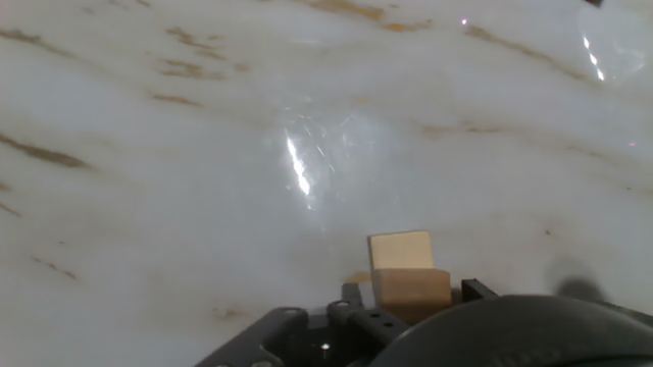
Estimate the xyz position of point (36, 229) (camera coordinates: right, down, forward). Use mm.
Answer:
(-166, 25, 260)

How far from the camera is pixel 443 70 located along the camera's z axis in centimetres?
26.5

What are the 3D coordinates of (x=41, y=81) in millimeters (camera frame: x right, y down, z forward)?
(-169, -61, 268)

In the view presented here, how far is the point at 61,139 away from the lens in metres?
0.265

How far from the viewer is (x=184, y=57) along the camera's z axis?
0.880 ft

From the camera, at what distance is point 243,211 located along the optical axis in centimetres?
25.9

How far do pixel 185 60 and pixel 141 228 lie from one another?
99 millimetres

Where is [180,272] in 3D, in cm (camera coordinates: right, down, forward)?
(-8.5, 4.8, 25.6)

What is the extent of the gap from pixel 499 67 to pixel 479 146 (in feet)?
0.155

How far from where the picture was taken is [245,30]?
26.9 cm

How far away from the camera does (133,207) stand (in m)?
0.260

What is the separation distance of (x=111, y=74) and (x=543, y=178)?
253mm

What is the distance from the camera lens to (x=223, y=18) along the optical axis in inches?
10.63

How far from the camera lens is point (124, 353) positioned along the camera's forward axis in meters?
0.252

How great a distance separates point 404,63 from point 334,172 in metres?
0.075

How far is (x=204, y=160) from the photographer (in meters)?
0.262

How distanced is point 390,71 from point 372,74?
10mm

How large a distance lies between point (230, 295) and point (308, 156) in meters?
0.088
